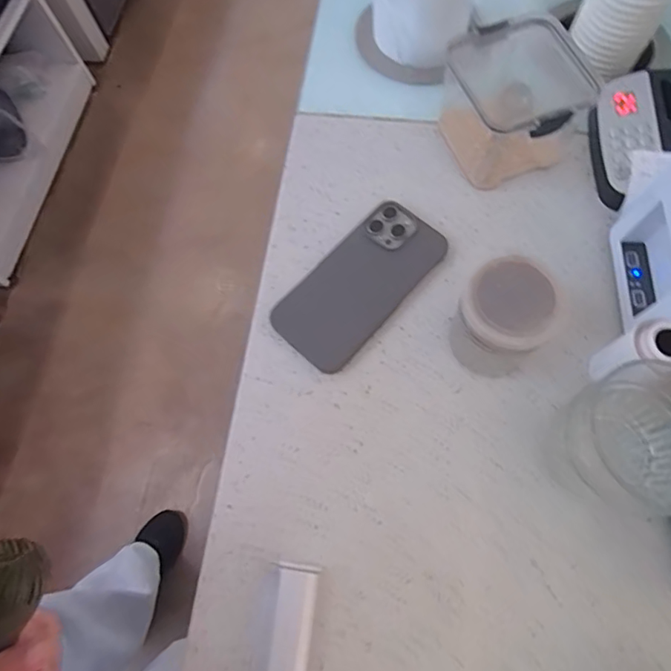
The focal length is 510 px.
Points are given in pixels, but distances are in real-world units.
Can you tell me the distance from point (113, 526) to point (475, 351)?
39.26 inches

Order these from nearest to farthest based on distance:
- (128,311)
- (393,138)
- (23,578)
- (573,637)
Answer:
(23,578), (573,637), (393,138), (128,311)

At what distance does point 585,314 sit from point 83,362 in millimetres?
1186

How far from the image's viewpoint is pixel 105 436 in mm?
1240

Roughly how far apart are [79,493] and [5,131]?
0.90m

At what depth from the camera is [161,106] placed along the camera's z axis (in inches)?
60.17

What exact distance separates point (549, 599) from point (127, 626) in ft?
2.53

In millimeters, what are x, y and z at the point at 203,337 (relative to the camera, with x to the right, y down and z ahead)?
(-331, 0, 1312)

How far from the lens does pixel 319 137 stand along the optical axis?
1.656 feet

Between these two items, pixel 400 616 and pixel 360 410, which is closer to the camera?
pixel 400 616

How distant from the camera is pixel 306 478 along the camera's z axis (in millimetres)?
404

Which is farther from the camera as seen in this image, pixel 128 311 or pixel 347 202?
pixel 128 311

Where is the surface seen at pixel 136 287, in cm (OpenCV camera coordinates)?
(-51.2, -12.9, 133.7)

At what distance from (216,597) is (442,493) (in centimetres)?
17.8

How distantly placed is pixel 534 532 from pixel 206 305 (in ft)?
3.57

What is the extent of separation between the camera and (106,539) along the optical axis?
1123 millimetres

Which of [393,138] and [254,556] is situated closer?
[254,556]

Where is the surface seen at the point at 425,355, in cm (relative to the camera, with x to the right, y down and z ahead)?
(7.6, 1.6, 42.8)

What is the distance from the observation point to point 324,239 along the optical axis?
471mm

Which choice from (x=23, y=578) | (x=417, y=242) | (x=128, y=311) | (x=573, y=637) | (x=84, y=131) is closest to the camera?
(x=23, y=578)

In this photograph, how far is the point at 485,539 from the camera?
1.263 ft

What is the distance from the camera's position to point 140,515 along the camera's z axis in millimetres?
1143

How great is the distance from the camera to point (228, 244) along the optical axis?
139.8 centimetres
